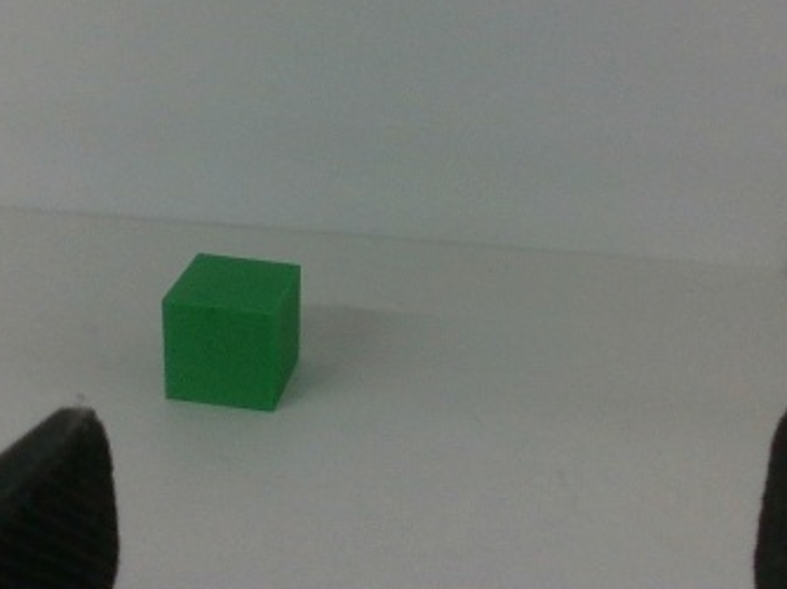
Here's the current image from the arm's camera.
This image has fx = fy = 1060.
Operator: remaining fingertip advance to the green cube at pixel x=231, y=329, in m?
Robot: 0.320
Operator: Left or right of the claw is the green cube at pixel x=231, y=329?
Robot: left
